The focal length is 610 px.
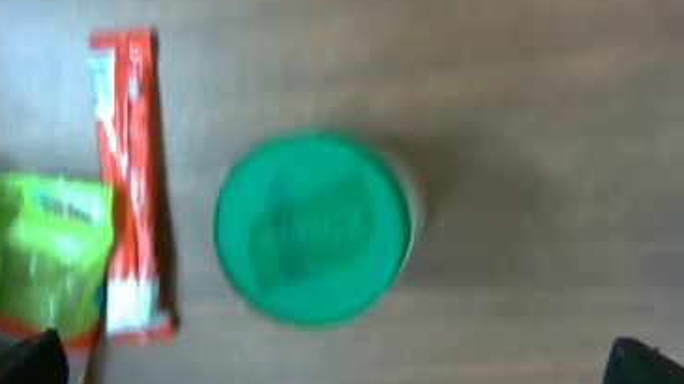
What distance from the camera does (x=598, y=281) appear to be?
264mm

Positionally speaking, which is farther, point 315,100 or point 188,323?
point 188,323

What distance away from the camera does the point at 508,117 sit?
10.46 inches

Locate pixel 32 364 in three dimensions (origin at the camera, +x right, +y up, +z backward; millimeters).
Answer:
(-43, -24, -86)

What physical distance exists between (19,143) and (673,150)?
31.7 centimetres

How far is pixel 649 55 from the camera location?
252 millimetres

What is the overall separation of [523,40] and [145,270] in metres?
0.206

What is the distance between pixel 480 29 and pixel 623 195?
0.094m

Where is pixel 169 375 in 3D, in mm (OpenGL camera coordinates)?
(-86, -91, -310)

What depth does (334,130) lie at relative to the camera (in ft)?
0.927

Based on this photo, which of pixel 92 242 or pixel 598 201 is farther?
pixel 92 242

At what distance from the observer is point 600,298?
0.264m

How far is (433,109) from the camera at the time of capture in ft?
0.893

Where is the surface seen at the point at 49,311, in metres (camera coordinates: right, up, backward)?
(-0.144, -0.059, -0.302)

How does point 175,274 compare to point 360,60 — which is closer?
point 360,60

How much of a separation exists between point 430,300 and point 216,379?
0.370 ft

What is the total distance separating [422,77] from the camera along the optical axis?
27.2 cm

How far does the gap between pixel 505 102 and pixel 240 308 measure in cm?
15.7

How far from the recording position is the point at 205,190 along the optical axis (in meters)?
0.299

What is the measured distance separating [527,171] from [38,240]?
23.9cm

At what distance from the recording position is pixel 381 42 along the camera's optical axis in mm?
275
